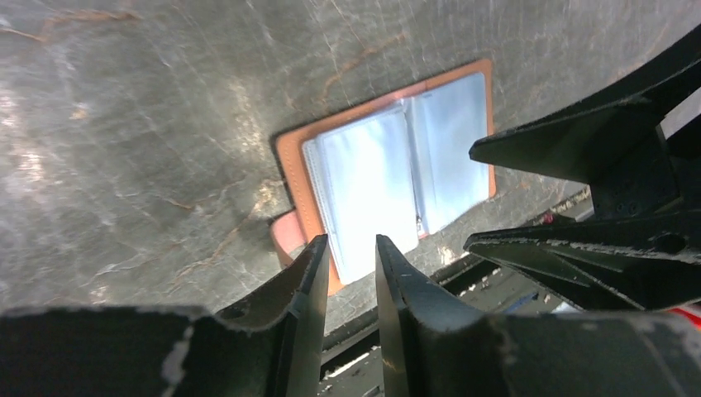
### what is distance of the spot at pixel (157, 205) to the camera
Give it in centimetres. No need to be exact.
Roughly 16 cm from the viewpoint.

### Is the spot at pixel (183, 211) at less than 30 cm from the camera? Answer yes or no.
yes

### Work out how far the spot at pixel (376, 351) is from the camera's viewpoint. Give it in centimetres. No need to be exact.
About 27 cm from the camera.

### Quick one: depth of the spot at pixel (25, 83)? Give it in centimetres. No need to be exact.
Depth: 12 cm.

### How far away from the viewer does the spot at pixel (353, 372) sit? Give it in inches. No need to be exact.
Looks like 10 in.

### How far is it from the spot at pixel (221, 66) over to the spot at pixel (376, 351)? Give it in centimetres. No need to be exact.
Estimated: 22 cm.

